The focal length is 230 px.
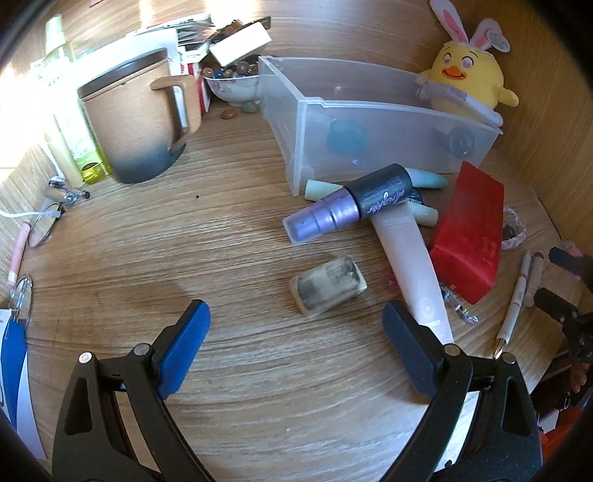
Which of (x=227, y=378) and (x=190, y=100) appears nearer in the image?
(x=227, y=378)

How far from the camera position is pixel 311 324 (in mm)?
120

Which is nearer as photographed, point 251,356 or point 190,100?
point 251,356

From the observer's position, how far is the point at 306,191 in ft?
0.535

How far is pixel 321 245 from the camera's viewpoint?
5.91 inches

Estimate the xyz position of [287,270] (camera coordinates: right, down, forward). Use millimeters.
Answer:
(-6, 18, 139)

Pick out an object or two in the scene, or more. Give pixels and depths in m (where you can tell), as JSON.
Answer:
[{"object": "yellow chick plush", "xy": [467, 78]}, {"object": "tan mug", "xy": [137, 122], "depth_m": 0.130}, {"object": "purple spray bottle", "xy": [348, 210], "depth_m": 0.133}, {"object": "small eraser block", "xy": [328, 286], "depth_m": 0.123}, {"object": "clear plastic bin", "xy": [378, 126]}, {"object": "red envelope", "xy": [469, 237], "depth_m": 0.125}]

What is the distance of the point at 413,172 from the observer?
0.173 meters

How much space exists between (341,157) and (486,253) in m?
0.128

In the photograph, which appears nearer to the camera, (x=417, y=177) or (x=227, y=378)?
(x=227, y=378)

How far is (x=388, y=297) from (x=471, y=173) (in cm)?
15.1

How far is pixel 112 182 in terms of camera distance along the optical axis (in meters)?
0.181

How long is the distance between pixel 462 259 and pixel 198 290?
6.60 inches

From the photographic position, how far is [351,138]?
14.4cm

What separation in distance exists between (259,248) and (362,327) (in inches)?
3.17

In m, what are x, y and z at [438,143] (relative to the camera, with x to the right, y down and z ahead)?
(0.130, -0.089, 0.167)

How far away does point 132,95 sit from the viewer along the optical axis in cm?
11.1

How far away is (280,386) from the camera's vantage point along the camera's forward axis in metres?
0.100
